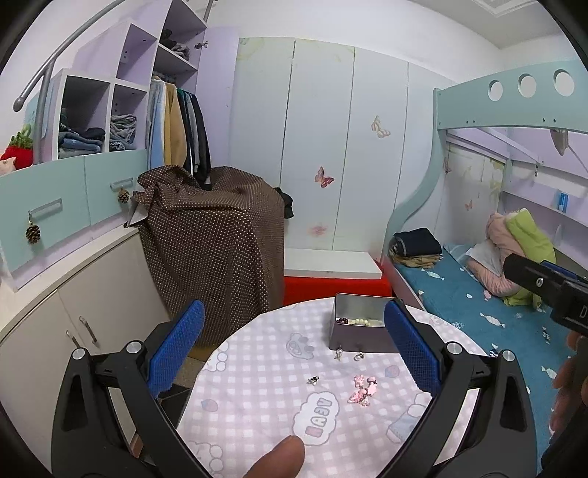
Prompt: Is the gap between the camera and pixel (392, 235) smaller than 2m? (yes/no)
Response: Yes

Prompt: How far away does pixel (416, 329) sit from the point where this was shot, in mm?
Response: 78

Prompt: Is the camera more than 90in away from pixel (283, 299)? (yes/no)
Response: No

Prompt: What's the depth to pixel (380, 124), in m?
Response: 1.260

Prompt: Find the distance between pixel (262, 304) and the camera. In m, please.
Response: 0.775

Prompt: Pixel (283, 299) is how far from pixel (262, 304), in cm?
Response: 50.8

